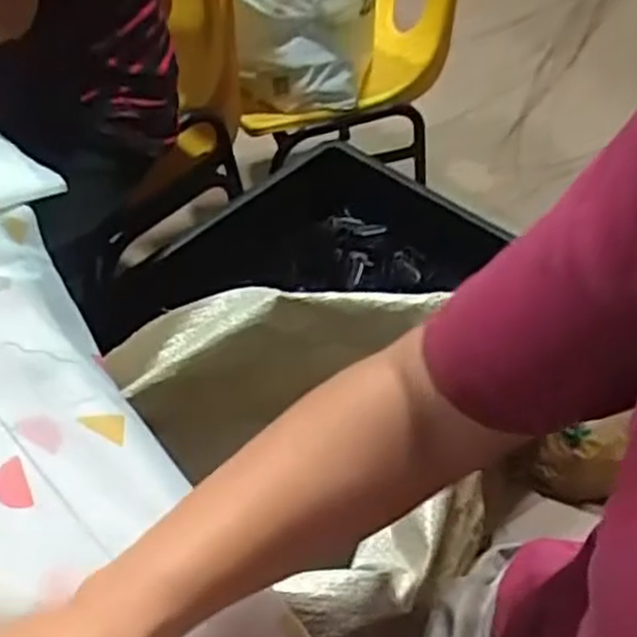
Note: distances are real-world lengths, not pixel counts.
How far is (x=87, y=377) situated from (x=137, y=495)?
9.8 centimetres

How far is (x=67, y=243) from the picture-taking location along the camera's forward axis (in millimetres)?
766

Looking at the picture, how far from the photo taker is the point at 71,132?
30.73 inches

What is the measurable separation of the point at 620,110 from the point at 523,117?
0.35 metres

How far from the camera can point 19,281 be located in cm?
54.0

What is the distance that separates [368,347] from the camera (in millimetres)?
650

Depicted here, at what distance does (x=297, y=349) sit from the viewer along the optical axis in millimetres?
654

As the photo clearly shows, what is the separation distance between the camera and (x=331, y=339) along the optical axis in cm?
64.5

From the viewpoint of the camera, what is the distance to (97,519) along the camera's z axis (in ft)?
1.37

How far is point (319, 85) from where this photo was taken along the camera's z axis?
1148 mm

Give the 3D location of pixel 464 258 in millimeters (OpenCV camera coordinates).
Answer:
(190, -74, 1064)

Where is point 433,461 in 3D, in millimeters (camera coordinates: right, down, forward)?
(55, 71, 371)

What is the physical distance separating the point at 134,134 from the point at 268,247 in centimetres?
33.3

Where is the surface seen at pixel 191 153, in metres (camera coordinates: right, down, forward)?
(-0.179, -0.222, 1.072)

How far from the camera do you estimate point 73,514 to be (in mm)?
418

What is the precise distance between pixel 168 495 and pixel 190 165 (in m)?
0.72
